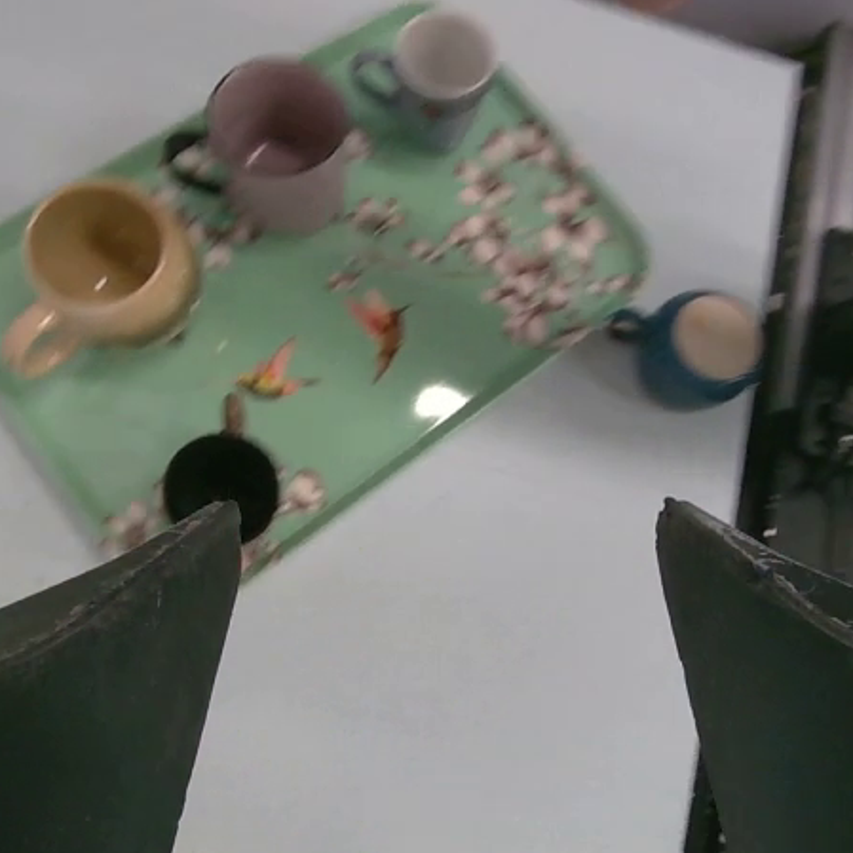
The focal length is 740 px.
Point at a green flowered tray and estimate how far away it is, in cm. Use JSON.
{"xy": [502, 249], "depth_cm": 57.1}
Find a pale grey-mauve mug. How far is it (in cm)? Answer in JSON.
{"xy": [274, 132], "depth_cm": 53.5}
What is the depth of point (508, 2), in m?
0.629
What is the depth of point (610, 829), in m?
0.488
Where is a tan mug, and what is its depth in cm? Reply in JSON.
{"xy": [111, 263], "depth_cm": 50.7}
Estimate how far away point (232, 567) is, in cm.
14.4
